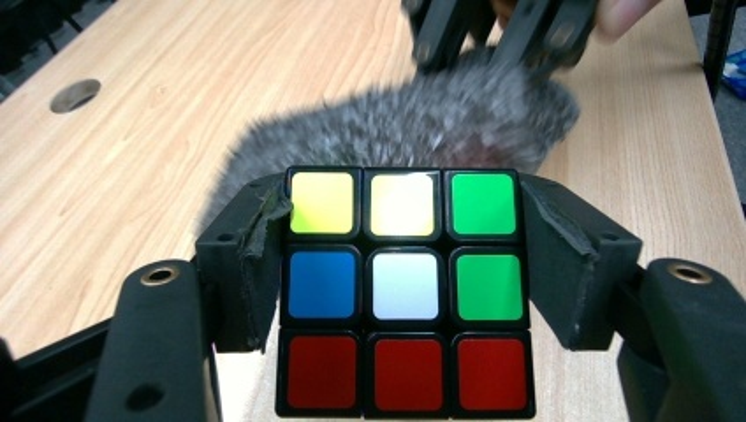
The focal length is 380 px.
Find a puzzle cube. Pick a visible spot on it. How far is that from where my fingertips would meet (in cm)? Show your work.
Where the fingertips would meet: pixel (407, 217), depth ~ 11.2 cm
Puzzle cube: pixel (405, 291), depth ~ 8.7 cm
Ahead = object depth - fingertip depth = 8.7 - 11.2 = -2.5 cm
Right of the fingertips ~ -0.2 cm
Down from the fingertips ~ 1.6 cm
Total distance = sqrt(ahead**2 + right**2 + down**2) = sqrt((-2.5)**2 + (-0.2)**2 + 1.6**2) = 3.0 cm
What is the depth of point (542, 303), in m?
0.084
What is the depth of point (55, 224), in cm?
27.2
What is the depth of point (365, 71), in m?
0.313
